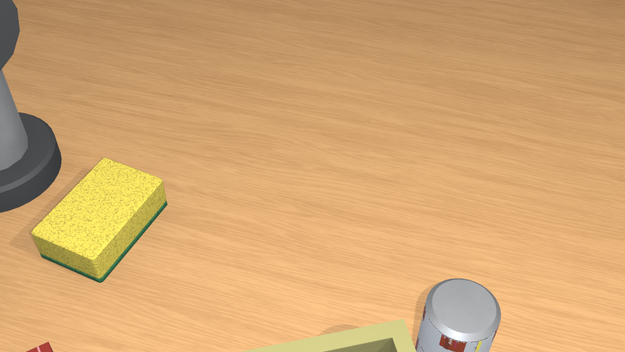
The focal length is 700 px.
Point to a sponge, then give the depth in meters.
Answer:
(100, 219), 0.665 meters

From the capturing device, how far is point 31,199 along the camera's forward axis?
0.727 meters

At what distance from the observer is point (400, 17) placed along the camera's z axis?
985 mm

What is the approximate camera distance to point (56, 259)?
66.8cm

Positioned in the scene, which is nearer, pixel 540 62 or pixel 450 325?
pixel 450 325

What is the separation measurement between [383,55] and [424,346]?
49.9 centimetres

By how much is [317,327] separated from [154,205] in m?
0.210

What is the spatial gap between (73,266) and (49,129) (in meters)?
0.179

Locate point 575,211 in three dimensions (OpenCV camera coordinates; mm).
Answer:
(277, 38, 733)

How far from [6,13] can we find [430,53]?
528 mm

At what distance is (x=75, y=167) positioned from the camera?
767mm

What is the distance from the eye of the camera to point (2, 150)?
70.1cm

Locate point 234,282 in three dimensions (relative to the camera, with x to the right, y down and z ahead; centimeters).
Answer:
(-7.5, 10.1, 66.4)

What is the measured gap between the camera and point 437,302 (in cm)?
49.2

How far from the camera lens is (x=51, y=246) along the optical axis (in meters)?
0.653

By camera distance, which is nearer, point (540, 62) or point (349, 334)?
point (349, 334)

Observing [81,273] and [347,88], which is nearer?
[81,273]

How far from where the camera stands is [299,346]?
16.76 inches
